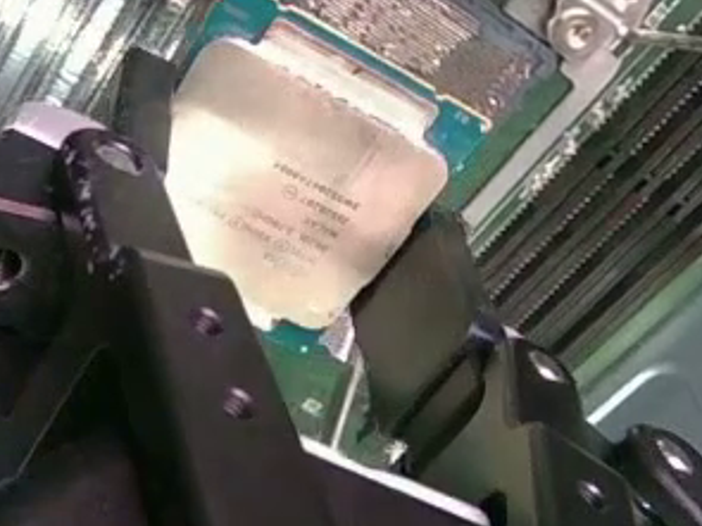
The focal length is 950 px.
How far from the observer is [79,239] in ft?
0.329

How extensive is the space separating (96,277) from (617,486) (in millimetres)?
60

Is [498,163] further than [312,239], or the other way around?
[498,163]

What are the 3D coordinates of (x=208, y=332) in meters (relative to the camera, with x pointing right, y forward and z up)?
(-0.014, 0.089, -0.007)

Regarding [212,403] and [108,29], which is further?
[108,29]

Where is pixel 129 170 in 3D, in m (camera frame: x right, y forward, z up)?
(-0.027, 0.113, 0.011)

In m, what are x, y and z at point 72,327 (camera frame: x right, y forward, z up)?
(-0.029, 0.096, -0.007)

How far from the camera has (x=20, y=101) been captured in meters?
0.183

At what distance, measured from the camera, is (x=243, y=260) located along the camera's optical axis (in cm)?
15.4

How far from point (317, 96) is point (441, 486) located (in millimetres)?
57

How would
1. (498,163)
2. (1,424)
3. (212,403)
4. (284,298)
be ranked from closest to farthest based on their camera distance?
(212,403) → (1,424) → (284,298) → (498,163)

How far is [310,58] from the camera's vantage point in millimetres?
139

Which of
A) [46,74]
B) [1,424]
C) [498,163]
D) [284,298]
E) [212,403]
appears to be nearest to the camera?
[212,403]

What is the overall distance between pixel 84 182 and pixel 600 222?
135 mm

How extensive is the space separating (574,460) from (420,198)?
55 mm

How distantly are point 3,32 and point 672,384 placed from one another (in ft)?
0.533

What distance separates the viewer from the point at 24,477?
2.90 inches

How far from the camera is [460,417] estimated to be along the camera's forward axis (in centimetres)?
12.7

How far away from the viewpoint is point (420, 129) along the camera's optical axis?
0.145 metres

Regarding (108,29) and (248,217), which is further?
(108,29)

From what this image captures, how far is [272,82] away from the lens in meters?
0.136

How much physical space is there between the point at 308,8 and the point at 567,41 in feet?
0.162

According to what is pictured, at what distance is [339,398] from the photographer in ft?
0.776
